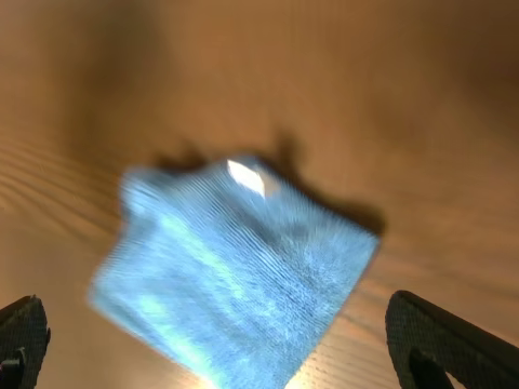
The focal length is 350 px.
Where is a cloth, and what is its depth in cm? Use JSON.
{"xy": [227, 276], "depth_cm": 21.5}
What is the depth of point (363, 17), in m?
0.219
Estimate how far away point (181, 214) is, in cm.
22.2
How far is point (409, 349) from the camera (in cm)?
8.4
